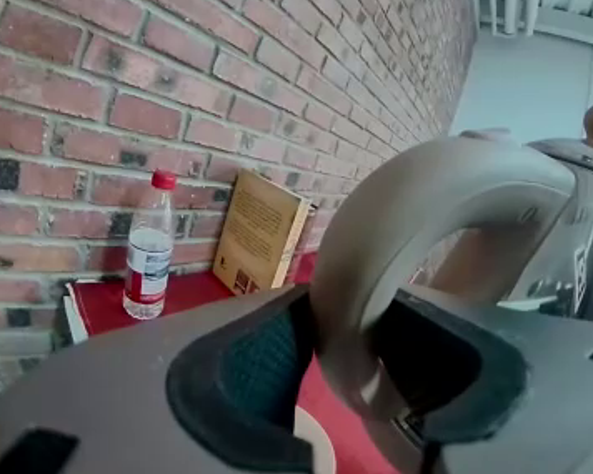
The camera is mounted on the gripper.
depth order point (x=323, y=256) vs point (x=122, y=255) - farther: point (x=122, y=255)
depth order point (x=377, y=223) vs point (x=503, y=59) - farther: point (x=503, y=59)
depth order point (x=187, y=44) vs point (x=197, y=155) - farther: point (x=197, y=155)
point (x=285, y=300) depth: 3.9 inches
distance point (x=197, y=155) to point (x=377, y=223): 16.0 inches
